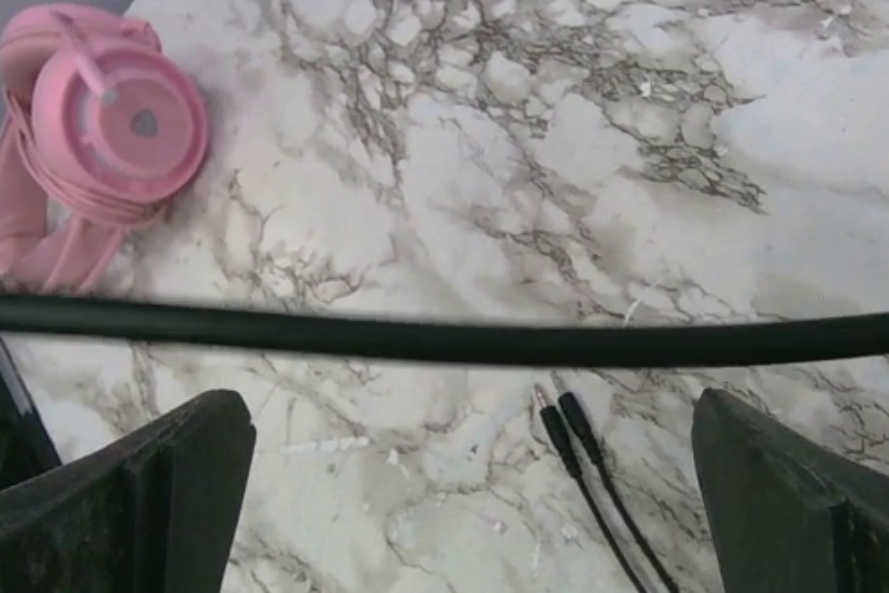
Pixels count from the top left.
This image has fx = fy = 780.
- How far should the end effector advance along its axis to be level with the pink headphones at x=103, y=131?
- about 299 mm
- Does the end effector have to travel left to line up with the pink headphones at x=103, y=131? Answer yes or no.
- yes
